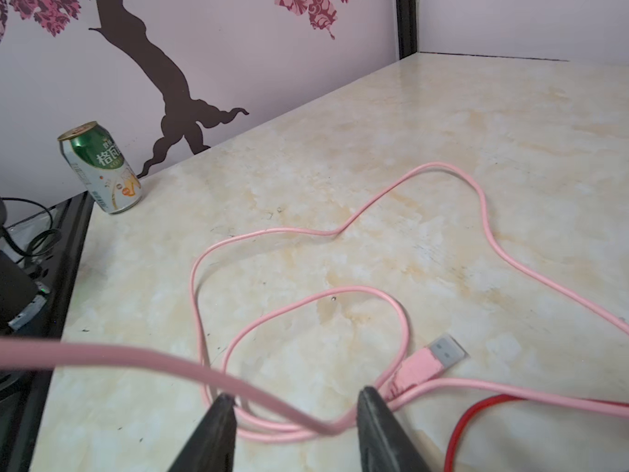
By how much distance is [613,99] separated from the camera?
355mm

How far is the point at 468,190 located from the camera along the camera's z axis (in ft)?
0.98

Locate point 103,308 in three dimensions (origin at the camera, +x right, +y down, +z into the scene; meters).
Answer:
(-0.210, 0.067, 0.299)

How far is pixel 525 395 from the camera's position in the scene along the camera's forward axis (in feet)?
0.55

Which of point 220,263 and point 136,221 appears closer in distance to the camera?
point 220,263

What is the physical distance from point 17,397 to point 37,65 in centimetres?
47.2

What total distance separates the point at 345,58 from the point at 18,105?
607 mm

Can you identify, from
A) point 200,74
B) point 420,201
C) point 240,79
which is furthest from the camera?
point 240,79

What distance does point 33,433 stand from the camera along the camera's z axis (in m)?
0.21

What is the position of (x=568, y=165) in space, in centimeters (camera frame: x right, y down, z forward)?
(22.7, -6.0, 29.4)

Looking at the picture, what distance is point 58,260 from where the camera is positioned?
14.39 inches

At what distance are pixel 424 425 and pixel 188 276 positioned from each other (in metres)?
0.24

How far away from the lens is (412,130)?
1.372 feet

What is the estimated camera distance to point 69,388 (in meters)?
0.24

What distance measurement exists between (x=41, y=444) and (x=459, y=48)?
806 mm

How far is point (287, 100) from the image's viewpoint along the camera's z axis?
66.2 centimetres

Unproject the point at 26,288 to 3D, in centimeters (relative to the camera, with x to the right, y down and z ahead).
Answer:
(-28.5, 4.9, 29.1)

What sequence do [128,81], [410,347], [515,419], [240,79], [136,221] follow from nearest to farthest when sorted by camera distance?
1. [515,419]
2. [410,347]
3. [136,221]
4. [128,81]
5. [240,79]

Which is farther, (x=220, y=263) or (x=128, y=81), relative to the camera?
(x=128, y=81)

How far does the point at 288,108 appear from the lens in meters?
0.67

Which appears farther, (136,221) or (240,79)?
(240,79)

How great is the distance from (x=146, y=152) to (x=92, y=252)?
26.5 centimetres

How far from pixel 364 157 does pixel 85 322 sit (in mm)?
348
